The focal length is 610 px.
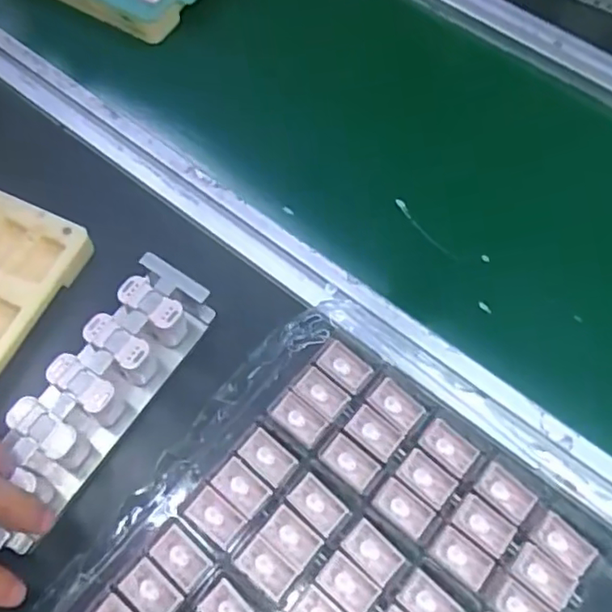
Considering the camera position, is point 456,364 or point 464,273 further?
point 464,273

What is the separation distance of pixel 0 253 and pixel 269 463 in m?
0.240

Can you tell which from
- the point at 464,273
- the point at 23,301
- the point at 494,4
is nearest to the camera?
the point at 23,301

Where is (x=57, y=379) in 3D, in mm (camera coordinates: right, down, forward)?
(-152, 45, 371)

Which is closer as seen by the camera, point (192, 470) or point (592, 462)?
point (192, 470)

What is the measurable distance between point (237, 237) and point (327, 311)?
4.16 inches

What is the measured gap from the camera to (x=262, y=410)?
15.46 inches

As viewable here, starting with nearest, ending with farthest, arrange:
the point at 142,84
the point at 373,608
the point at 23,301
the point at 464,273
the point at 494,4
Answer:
the point at 373,608, the point at 23,301, the point at 494,4, the point at 142,84, the point at 464,273

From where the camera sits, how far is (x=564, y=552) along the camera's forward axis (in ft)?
1.277

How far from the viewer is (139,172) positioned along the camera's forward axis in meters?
0.486

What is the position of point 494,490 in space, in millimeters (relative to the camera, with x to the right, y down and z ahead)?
(118, 116, 397)

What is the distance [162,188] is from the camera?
486 millimetres

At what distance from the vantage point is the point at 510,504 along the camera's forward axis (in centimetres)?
39.6

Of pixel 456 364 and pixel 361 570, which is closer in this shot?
pixel 361 570

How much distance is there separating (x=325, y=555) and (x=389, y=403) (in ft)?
0.341

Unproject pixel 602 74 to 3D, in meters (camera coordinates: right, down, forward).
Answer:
(0.281, -0.220, 0.588)

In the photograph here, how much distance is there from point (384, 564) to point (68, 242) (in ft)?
0.992

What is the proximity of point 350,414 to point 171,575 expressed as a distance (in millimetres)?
146

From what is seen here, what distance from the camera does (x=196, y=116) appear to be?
0.871 metres

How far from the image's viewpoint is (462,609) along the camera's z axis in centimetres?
36.6

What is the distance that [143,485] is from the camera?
0.388 m

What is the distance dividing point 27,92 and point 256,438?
37.0 centimetres

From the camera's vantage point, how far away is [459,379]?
1.449 feet
